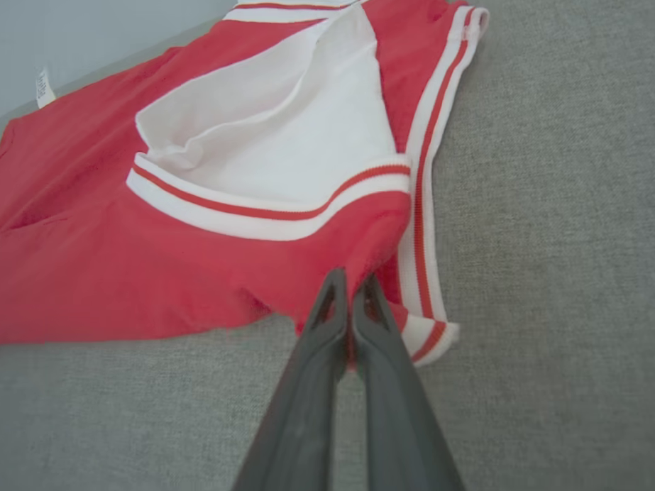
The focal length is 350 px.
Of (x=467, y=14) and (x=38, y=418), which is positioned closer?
(x=467, y=14)

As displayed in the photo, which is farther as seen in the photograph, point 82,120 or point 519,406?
point 82,120

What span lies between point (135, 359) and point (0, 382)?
0.111 meters

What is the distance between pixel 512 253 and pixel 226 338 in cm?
11.9

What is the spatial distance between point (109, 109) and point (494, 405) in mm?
307

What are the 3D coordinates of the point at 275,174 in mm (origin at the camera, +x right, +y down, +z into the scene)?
(-24, -33, 165)

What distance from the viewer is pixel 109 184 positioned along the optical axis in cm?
23.3

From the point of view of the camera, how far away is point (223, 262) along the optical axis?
15.0cm

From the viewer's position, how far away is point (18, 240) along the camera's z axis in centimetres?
23.1

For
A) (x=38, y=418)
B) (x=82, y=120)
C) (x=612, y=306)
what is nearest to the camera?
(x=612, y=306)

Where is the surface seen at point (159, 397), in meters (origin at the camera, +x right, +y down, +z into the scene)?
(-0.073, 0.067, 0.158)

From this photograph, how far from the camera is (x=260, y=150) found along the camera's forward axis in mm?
177

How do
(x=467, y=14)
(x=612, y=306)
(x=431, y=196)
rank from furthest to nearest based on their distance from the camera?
(x=467, y=14) → (x=431, y=196) → (x=612, y=306)

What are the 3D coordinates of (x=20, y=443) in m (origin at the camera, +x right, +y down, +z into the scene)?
(-0.162, 0.104, 0.191)

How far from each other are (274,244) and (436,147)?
0.078m

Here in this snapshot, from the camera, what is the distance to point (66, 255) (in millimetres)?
202

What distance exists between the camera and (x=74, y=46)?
52.8 cm

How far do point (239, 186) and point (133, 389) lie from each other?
0.346 feet

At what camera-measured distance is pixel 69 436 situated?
176 millimetres

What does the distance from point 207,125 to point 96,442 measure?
0.161m

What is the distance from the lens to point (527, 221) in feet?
0.386

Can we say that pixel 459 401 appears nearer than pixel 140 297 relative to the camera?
Yes

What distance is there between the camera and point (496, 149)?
132 millimetres
